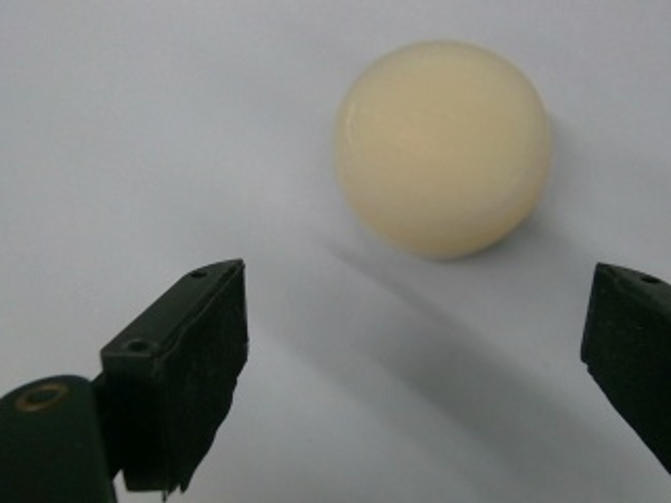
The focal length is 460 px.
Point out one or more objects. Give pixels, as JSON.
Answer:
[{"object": "soap", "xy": [441, 147]}]

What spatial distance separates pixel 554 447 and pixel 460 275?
0.059 m

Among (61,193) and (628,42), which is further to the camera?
(61,193)

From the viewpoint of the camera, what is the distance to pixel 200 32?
187mm

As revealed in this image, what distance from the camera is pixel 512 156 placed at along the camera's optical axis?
138 mm

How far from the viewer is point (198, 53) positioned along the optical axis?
7.27 inches

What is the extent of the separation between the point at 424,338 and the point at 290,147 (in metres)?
0.083

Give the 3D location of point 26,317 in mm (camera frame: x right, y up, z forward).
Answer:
(-111, -24, 172)

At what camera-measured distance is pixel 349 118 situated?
15.2cm

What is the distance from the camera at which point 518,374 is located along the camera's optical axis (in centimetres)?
13.7

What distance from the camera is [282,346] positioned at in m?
0.153

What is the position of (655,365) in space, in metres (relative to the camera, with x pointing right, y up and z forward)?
(0.053, -0.019, 0.071)

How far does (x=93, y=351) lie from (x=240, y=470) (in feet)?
0.221

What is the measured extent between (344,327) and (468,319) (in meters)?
0.040

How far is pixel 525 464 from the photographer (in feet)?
0.432

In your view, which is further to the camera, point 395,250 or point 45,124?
point 45,124

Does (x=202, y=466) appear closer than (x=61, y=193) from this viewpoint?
Yes

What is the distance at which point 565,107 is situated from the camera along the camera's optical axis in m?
0.156
